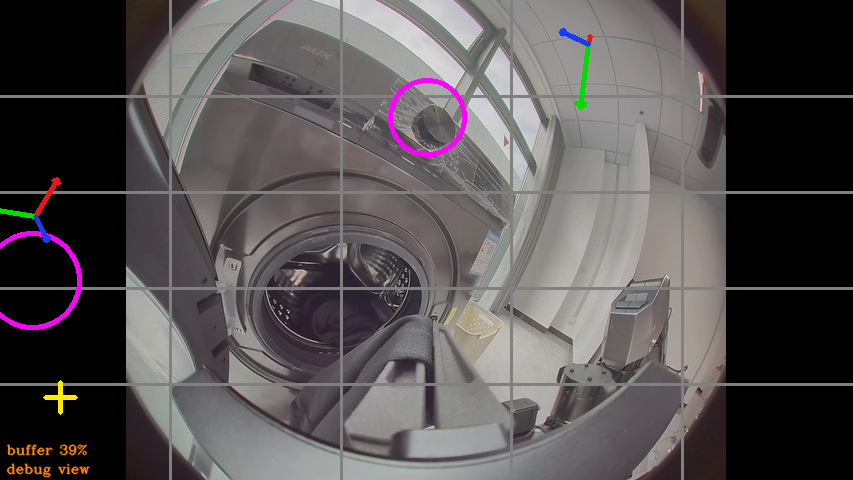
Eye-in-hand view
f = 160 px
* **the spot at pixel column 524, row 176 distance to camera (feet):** 6.1
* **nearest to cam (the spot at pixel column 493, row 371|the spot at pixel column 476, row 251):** spot at pixel column 476, row 251
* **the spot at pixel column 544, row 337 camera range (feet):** 5.3
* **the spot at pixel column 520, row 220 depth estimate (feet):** 5.8
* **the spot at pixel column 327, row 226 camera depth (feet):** 0.6
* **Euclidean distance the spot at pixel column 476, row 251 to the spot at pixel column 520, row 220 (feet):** 5.8
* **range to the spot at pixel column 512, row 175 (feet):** 5.5
